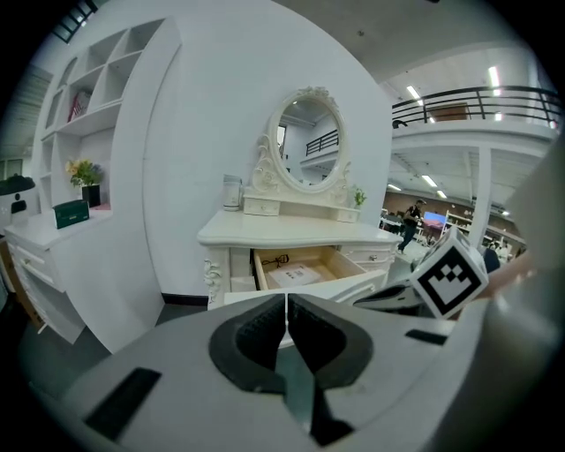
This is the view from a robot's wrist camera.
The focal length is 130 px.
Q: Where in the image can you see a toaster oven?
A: I don't see any toaster oven in this image.
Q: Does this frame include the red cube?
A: No.
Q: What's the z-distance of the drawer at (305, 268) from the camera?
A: 0.481 m.
